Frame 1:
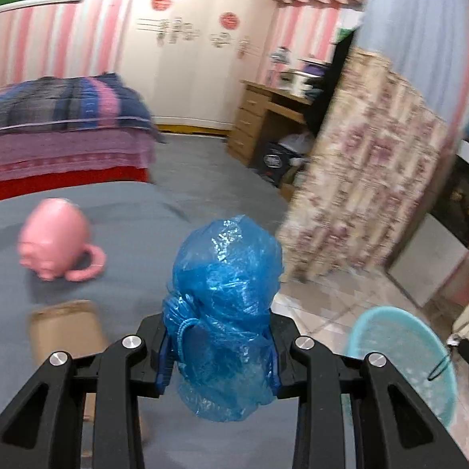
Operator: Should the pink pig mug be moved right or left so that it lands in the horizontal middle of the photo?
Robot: right
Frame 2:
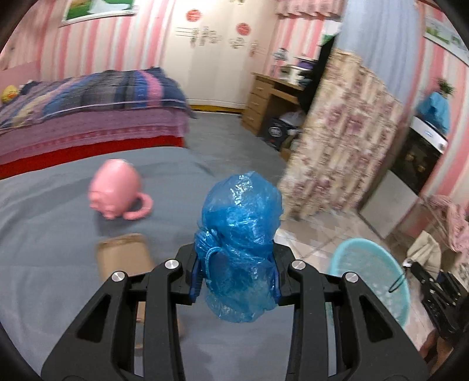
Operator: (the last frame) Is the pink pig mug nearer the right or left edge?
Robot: left
